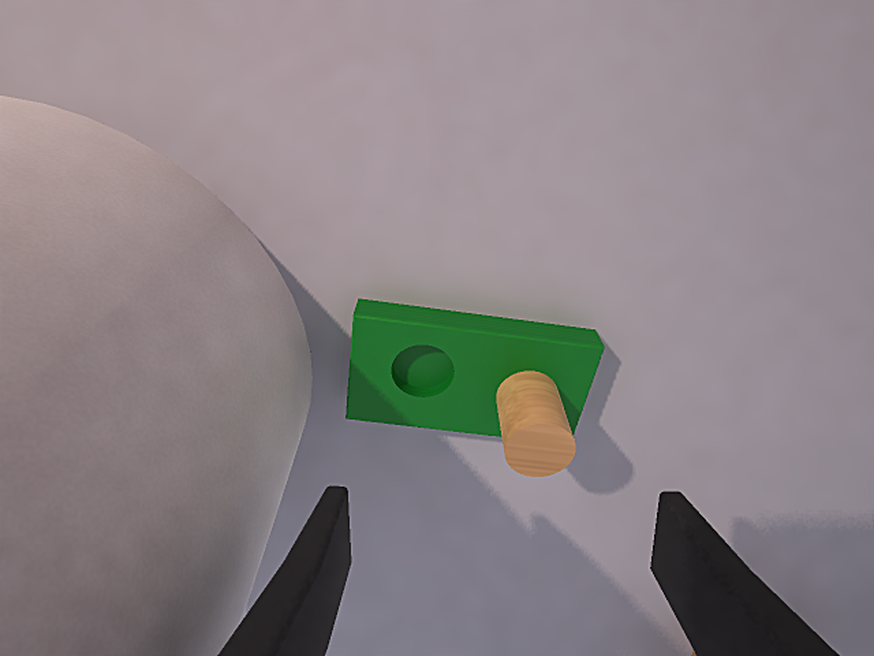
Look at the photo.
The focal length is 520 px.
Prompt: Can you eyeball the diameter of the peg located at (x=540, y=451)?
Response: 0.018 metres.

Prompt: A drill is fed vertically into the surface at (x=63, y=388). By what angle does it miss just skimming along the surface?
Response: 0 degrees.

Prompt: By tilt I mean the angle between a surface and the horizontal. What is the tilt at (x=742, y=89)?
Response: 0 degrees.

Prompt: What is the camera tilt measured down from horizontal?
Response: 61 degrees.

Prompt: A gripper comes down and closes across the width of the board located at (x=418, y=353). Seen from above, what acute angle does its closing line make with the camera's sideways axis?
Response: 82 degrees.

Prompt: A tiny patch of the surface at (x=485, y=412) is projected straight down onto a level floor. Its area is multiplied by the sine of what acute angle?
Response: 90 degrees.

